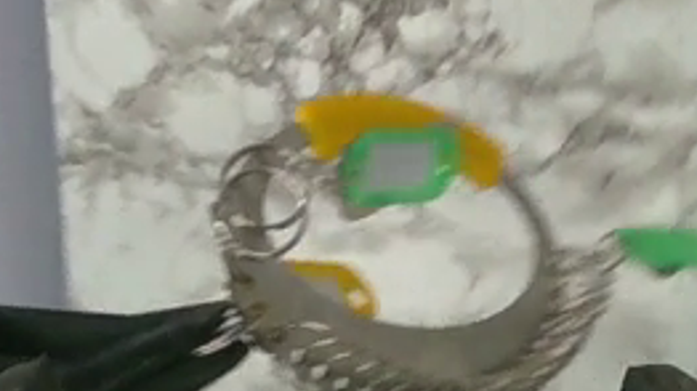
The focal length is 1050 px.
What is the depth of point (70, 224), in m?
0.769
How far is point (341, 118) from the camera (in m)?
0.271
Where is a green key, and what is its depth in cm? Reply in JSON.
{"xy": [395, 163], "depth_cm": 28.2}
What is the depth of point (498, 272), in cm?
48.1
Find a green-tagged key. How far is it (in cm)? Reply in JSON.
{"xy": [655, 248], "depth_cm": 41.7}
